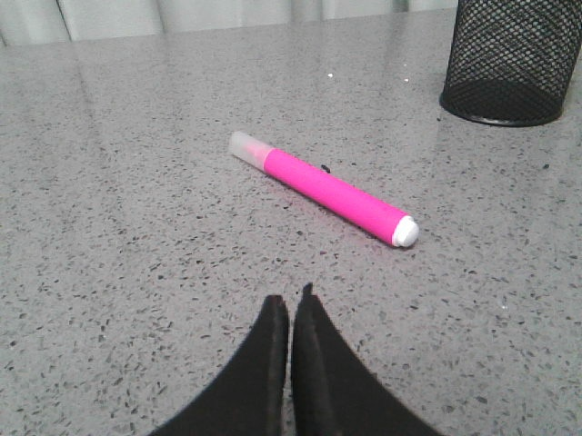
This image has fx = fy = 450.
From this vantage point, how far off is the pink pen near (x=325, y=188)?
0.227 metres from the camera.
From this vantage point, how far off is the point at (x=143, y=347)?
0.165 metres from the camera.
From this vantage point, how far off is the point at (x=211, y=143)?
0.300 metres from the camera.
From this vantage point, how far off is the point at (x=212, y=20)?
0.547 metres from the camera.
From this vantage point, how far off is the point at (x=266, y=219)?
0.228 metres from the camera.
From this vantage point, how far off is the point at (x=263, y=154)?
0.259 metres from the camera.
